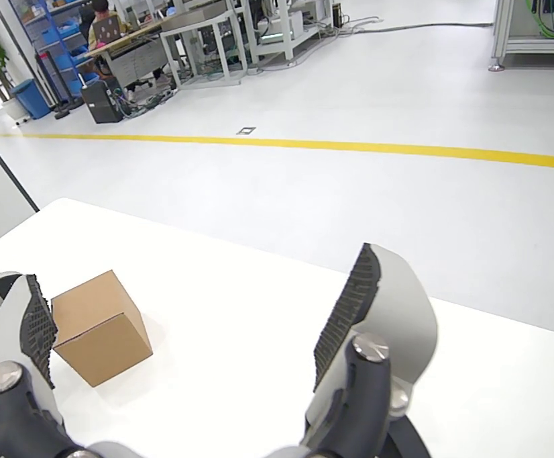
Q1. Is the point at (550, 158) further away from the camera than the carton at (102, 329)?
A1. Yep.

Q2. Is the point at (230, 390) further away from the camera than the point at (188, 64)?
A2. Nope.

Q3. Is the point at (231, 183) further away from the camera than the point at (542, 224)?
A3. Yep.

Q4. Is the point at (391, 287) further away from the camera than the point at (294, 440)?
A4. Nope.

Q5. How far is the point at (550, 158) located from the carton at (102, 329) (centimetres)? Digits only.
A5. 196.3

